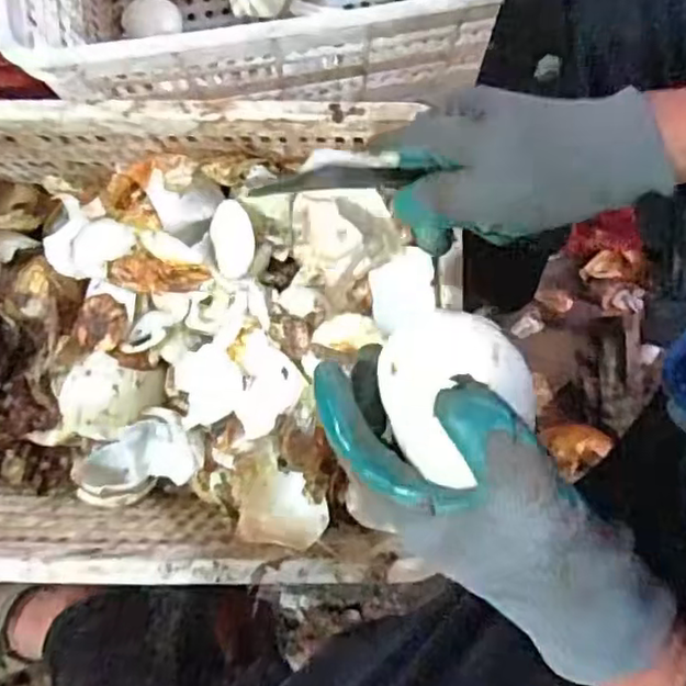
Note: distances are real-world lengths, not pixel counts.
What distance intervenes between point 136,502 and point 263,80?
1.368 ft

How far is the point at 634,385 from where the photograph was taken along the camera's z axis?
0.769m

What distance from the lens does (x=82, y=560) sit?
550 mm

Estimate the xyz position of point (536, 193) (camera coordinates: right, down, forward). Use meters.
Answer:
(0.098, -0.078, 0.347)

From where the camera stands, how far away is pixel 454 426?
1.083 feet

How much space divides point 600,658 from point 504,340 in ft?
0.485

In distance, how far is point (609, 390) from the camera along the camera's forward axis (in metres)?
0.773

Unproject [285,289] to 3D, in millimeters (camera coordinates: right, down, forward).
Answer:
(-49, -52, 613)

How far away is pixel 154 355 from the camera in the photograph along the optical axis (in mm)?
691

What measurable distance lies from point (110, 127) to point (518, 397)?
420 mm

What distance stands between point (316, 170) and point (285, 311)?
0.233 metres

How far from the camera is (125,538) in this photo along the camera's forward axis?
0.610 meters

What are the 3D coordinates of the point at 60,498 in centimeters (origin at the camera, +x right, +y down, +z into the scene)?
(-27.4, 14.3, 73.0)

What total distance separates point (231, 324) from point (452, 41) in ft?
1.111

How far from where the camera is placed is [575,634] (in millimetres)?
348

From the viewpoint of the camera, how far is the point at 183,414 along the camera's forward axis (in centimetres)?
66.3

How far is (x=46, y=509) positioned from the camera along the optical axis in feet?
2.275

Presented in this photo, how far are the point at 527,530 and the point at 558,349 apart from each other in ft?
1.616
